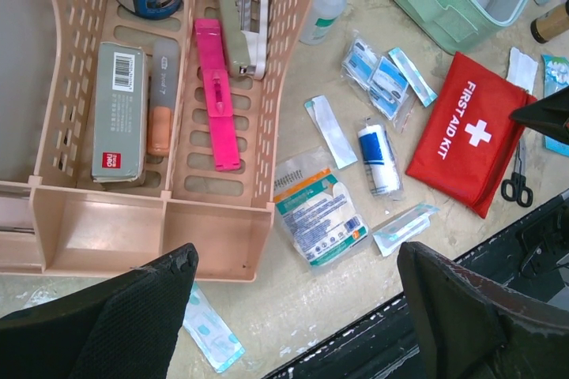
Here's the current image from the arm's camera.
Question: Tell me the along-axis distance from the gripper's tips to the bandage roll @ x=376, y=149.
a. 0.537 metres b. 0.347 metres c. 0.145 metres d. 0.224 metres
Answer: d

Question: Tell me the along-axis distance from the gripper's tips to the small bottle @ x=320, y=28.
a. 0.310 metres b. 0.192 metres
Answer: a

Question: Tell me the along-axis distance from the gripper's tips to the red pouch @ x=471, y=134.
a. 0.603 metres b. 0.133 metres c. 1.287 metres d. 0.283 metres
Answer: d

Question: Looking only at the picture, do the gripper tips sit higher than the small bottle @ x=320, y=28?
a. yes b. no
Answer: b

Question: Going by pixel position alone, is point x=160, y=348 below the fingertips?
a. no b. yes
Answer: b

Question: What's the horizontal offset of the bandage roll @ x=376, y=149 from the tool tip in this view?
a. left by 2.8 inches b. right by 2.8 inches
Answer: b

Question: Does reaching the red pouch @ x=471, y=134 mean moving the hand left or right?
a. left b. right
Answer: b

